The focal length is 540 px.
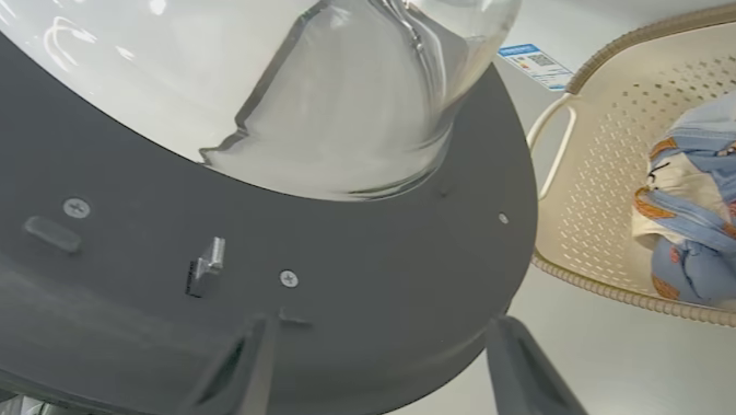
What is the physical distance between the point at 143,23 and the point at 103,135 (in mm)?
42

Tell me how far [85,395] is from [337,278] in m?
0.100

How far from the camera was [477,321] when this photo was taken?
9.81 inches

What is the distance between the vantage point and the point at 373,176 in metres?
0.250

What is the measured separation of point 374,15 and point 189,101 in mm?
78

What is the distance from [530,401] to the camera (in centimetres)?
8.0

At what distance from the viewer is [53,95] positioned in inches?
7.52

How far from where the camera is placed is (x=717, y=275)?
412 millimetres

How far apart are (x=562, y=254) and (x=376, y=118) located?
314 millimetres

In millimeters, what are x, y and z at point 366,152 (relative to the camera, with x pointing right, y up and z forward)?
(0, 24, 242)

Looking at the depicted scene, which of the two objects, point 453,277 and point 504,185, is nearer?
point 453,277

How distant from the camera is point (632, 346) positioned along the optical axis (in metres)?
0.505

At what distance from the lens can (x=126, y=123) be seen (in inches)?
7.86

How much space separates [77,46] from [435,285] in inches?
6.75

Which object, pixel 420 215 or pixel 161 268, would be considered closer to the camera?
pixel 161 268

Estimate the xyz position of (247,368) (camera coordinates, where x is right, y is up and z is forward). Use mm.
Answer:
(-19, -25, 85)

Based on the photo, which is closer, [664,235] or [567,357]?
[664,235]

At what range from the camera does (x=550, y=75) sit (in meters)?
0.665

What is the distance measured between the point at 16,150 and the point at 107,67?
4.6cm

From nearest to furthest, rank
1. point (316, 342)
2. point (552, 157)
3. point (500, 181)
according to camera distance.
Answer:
1. point (316, 342)
2. point (500, 181)
3. point (552, 157)

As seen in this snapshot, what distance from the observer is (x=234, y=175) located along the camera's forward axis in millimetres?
219

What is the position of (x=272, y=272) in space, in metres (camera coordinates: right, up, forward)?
(-0.035, -0.024, 0.204)

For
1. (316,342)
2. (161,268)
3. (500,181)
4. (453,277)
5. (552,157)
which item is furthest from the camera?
(552,157)
